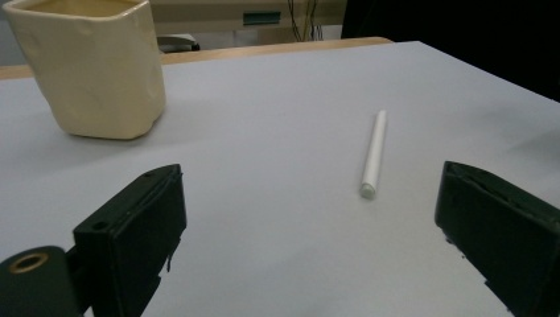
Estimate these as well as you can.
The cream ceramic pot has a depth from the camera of 8.7 in.
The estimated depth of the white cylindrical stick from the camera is 10.0 in.
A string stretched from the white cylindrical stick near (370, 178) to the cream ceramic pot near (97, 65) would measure 9.5 in.
